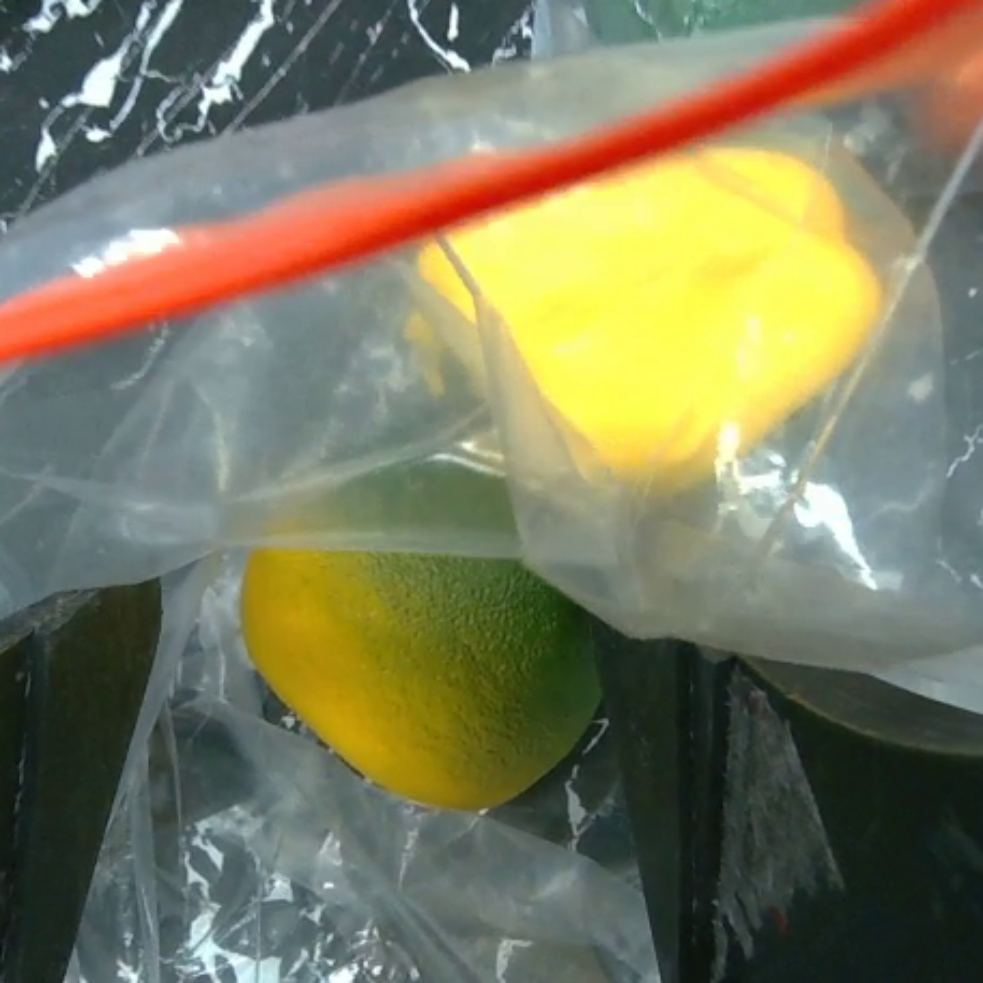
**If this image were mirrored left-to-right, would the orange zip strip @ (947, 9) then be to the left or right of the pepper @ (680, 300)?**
left

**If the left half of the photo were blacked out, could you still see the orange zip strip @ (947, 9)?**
yes

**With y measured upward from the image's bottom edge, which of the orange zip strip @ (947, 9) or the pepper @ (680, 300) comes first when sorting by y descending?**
the orange zip strip

